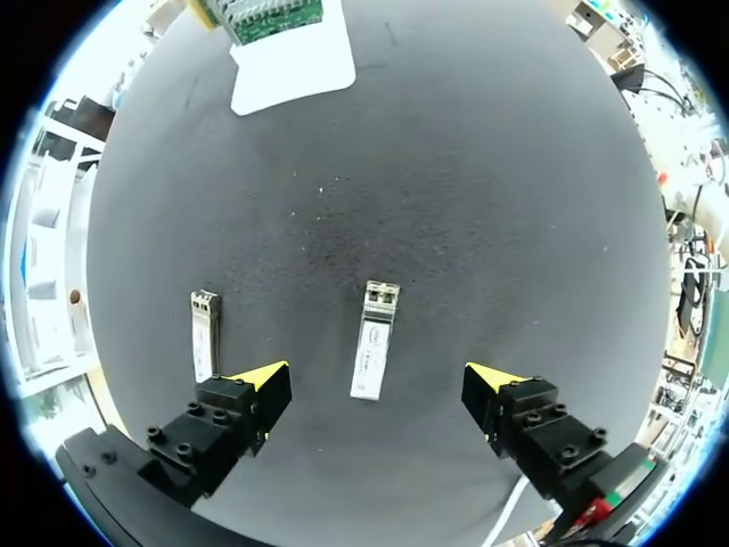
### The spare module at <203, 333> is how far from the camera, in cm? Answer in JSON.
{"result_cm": 10.4}

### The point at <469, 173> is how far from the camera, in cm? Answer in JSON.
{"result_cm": 11.1}

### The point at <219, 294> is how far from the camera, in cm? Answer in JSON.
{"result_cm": 11.2}

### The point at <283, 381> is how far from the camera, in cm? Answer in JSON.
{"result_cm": 10.3}

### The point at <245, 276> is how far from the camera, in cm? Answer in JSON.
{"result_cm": 11.2}

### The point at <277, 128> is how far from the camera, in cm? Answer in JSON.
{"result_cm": 11.0}

